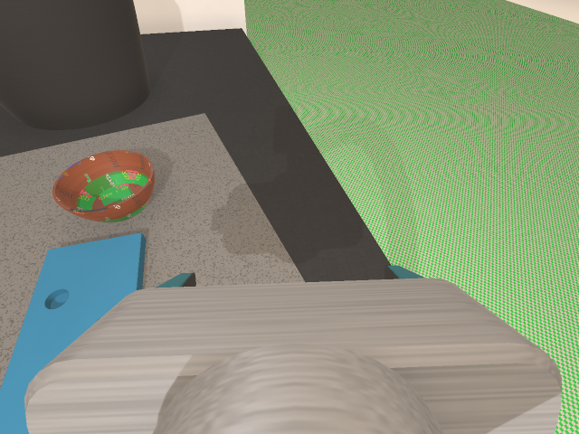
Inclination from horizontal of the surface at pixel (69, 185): 72 deg
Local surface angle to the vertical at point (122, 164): 22 deg
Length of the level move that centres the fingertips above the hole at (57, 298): 0.179 m
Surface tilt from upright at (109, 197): 90 deg
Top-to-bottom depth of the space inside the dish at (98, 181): 0.033 m
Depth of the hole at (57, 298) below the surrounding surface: 0.007 m
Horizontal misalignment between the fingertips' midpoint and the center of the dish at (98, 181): 0.218 m
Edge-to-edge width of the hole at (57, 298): 0.016 m
